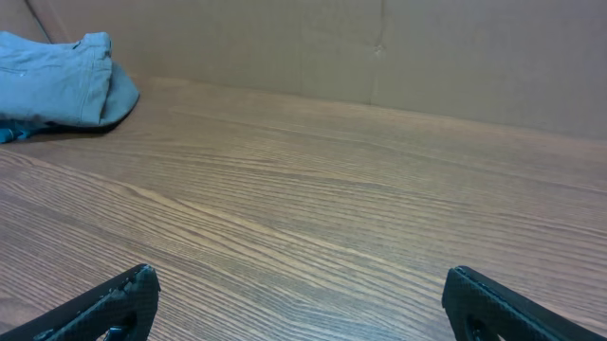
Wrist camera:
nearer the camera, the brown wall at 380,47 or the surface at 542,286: The surface at 542,286
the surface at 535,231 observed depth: 13.2 inches
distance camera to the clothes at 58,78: 20.7 inches
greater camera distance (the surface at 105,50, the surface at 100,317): The surface at 105,50
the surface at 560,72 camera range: 18.7 inches
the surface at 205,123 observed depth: 21.9 inches
